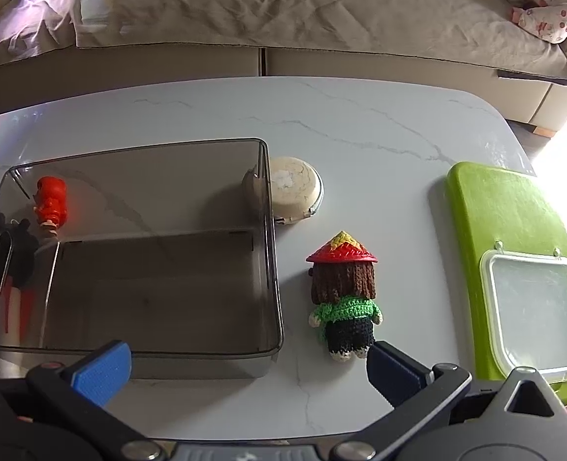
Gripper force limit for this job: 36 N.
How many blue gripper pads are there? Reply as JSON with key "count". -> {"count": 1}
Check: point 151,169 nearer than 900 millimetres to camera? -> Yes.
Need to know the nearer one: point 48,79 or point 49,256. -> Point 49,256.
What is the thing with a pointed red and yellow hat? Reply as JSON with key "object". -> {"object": "crocheted doll"}
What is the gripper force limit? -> 36 N
Tell me: point 170,97 or the crocheted doll at 343,301, which is nearer the camera? -> The crocheted doll at 343,301.
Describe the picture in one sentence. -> A robot gripper hovers over a pale marbled table holding a see-through bin with a few items in it, a crocheted doll, a round whitish object and a green board, with a covered sofa behind.
What's the camera's distance to point 420,280 in millimeters? No need to be exact. -> 445 millimetres.
